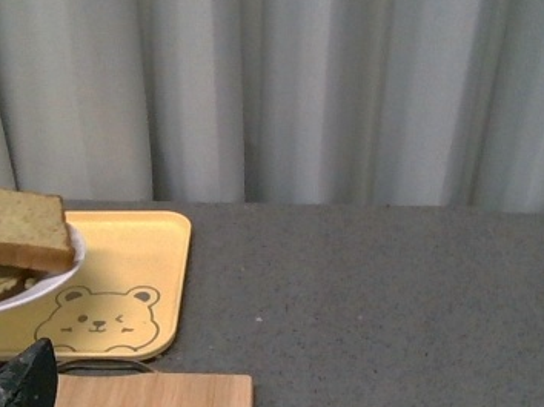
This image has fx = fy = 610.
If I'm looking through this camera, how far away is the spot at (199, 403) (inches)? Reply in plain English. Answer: The spot at (199, 403) lies at roughly 17.2 inches from the camera.
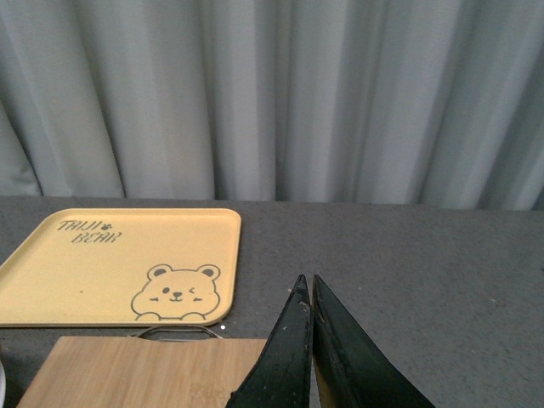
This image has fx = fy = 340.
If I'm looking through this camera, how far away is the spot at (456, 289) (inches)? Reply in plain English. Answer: The spot at (456, 289) lies at roughly 17.2 inches from the camera.
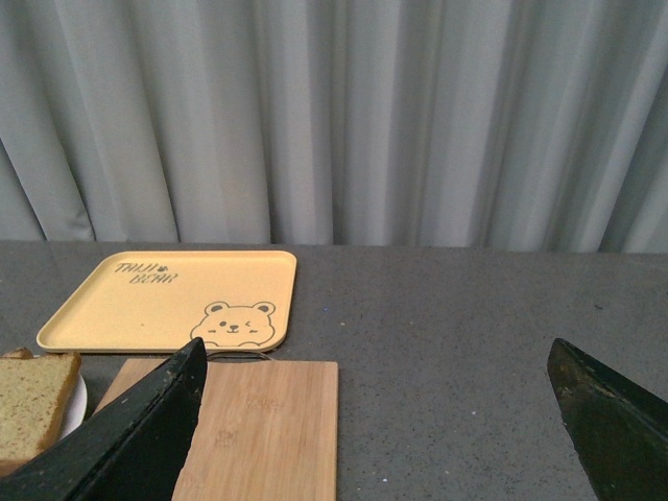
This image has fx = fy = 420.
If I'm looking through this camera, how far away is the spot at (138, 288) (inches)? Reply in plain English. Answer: The spot at (138, 288) lies at roughly 24.4 inches from the camera.
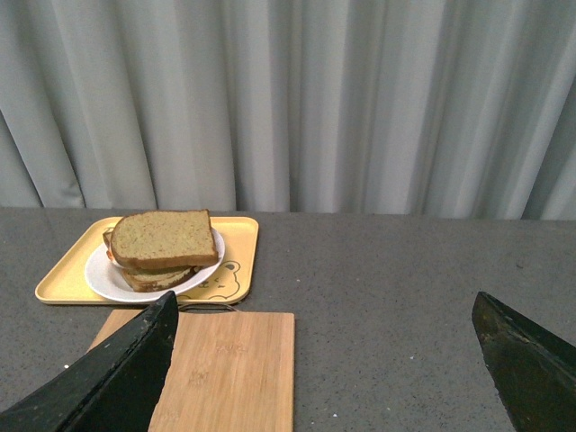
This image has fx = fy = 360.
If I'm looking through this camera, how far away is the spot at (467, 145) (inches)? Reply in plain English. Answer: The spot at (467, 145) lies at roughly 26.0 inches from the camera.
